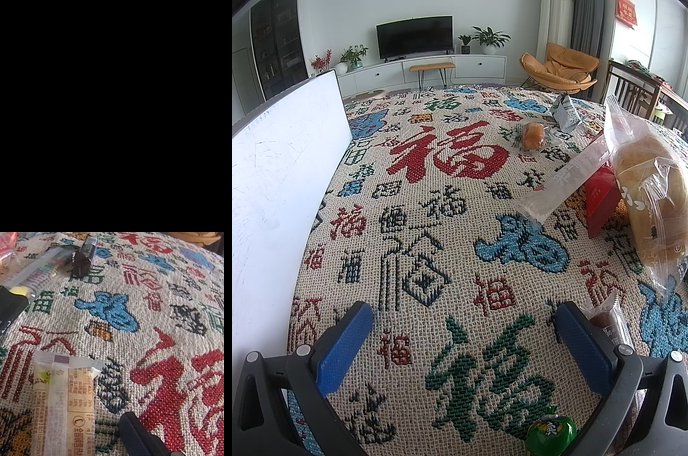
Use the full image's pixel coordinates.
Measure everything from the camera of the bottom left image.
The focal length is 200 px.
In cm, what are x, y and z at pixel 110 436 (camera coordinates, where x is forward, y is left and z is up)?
(11.6, -0.2, -5.5)

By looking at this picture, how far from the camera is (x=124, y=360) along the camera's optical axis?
159 millimetres

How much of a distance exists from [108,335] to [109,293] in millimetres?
64

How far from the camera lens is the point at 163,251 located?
1.237ft

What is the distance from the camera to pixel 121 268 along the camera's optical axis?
0.885ft

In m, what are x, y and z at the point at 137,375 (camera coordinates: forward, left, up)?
(0.152, -0.020, -0.023)

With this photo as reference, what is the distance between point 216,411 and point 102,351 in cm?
11.0

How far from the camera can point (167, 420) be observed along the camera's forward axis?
0.13 meters

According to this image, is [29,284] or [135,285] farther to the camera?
[135,285]

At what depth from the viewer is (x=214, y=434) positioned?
5.27 inches

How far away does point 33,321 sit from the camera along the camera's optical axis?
16.6 cm

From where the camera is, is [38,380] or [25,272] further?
[25,272]

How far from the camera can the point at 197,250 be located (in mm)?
477

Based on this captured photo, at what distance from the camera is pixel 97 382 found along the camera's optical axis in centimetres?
13.8

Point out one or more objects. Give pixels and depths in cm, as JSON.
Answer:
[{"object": "dark brown snack", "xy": [83, 255], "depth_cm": 22.1}, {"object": "long pale wrapped cake bar", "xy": [63, 432], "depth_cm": 9.6}]

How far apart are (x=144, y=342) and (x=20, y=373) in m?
0.11

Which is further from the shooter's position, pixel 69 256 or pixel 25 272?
pixel 69 256

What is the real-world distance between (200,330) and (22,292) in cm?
19.0
